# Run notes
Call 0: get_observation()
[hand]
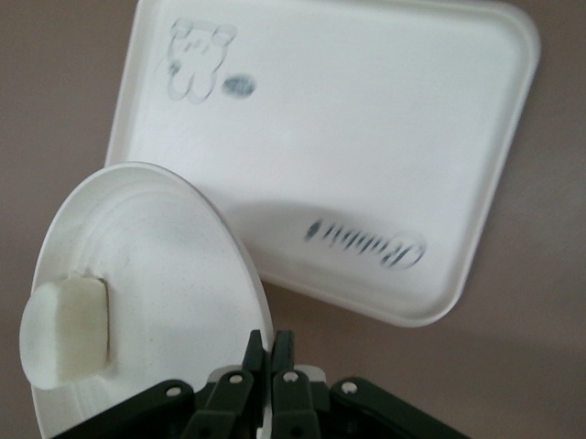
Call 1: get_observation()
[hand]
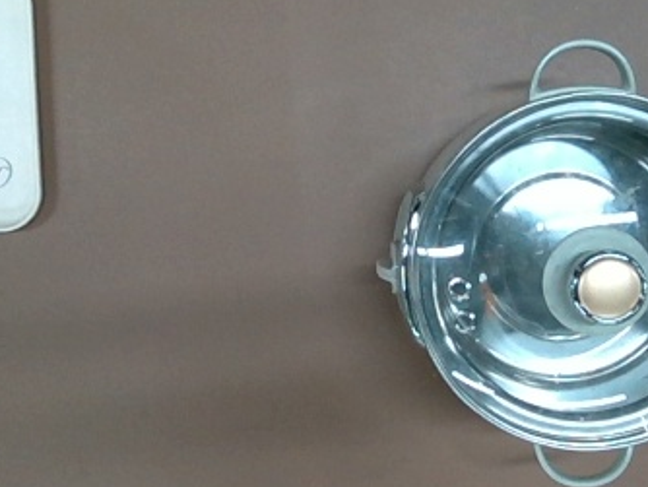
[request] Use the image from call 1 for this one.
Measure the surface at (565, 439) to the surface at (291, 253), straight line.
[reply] Approx. 10.6 in
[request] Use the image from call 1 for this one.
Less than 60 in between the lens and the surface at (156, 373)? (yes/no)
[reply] Yes
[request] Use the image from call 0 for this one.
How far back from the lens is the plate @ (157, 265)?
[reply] Approx. 8.7 in
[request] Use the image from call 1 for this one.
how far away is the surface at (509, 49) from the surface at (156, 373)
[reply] Approx. 16.0 in
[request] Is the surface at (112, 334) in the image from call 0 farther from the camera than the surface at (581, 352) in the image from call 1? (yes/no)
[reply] No
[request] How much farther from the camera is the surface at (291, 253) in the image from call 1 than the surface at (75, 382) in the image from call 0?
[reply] 15.8 in
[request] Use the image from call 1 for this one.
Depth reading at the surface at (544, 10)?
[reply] Approx. 23.4 in
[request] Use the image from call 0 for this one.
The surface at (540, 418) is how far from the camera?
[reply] Approx. 9.4 in
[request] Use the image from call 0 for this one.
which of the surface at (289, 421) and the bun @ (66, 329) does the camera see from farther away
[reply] The bun @ (66, 329)
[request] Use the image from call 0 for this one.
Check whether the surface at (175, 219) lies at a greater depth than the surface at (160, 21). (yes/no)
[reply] No
